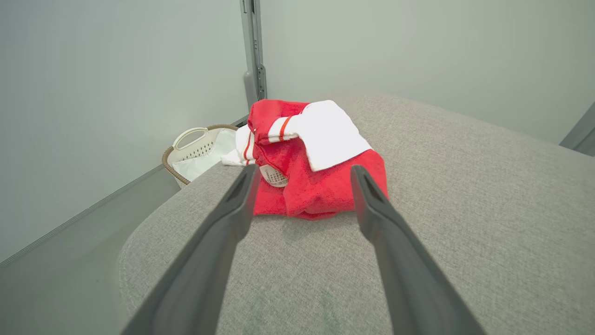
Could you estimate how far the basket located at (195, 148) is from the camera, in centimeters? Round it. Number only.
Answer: 69
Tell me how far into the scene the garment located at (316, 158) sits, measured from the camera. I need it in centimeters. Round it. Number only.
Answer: 18
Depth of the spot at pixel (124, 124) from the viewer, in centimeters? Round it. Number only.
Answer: 54
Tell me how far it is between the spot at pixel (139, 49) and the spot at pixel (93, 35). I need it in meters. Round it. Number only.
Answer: 0.09
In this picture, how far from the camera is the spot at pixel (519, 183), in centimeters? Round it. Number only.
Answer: 24
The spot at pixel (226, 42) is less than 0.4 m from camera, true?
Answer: no
